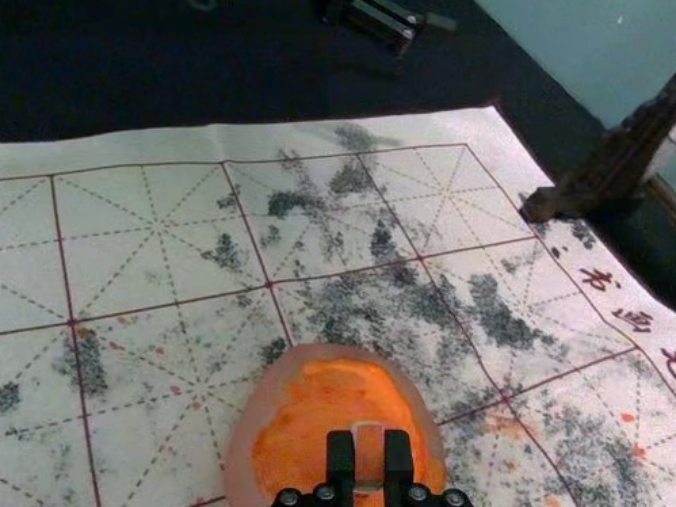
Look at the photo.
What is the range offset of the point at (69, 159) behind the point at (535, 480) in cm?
7 centimetres farther.
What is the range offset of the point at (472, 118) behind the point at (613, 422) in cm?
18 centimetres farther.
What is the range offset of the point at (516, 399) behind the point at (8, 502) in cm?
8 centimetres farther.
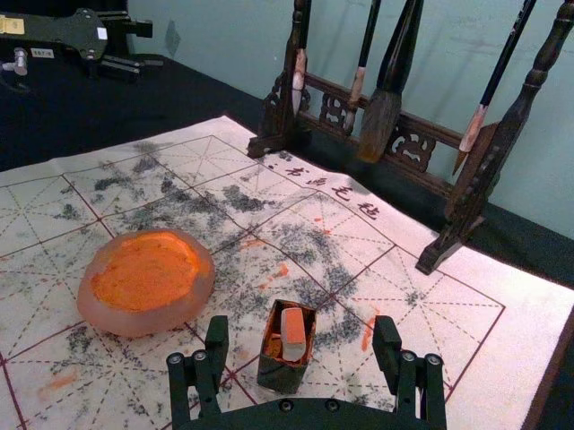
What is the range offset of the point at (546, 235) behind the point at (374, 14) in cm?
6 centimetres farther.
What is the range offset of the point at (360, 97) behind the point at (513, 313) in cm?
8 centimetres farther.
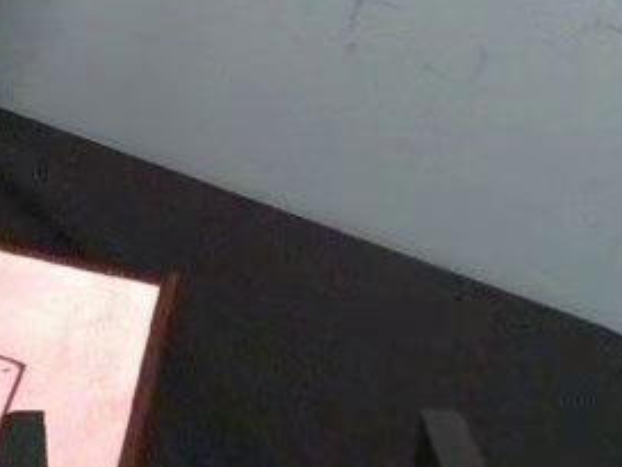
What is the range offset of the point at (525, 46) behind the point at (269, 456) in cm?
10 centimetres farther.
